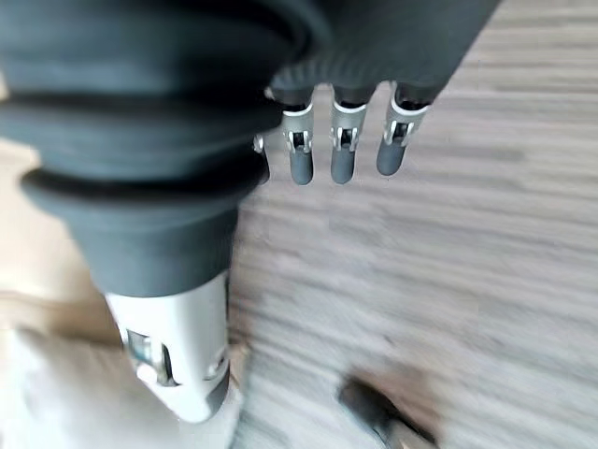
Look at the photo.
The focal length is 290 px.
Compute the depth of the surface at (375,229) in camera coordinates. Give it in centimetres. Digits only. 66.4
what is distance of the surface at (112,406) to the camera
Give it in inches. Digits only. 15.5
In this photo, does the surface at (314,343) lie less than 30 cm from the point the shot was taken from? no
